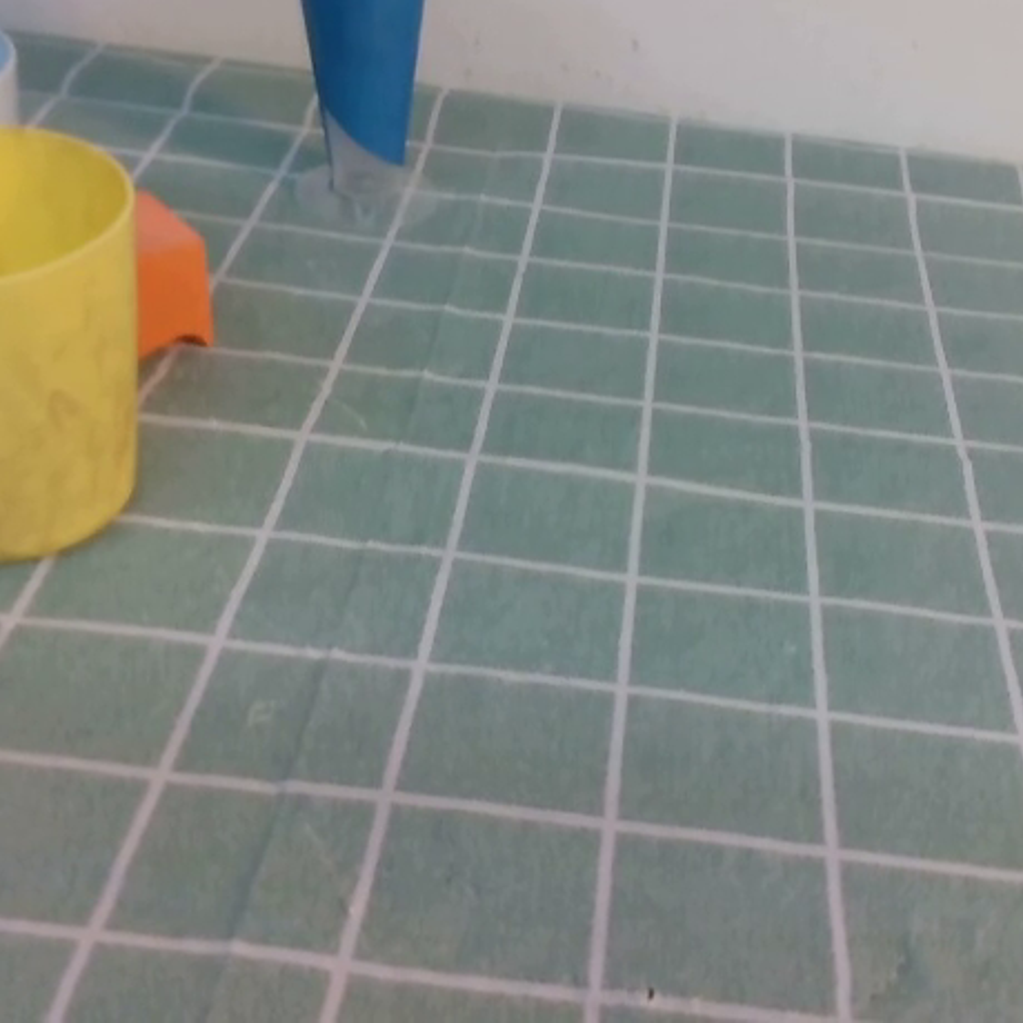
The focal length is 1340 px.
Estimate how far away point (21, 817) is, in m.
0.285
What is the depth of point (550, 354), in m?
0.432
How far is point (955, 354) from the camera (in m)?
0.458
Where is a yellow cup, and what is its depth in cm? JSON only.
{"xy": [10, 334], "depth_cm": 29.4}
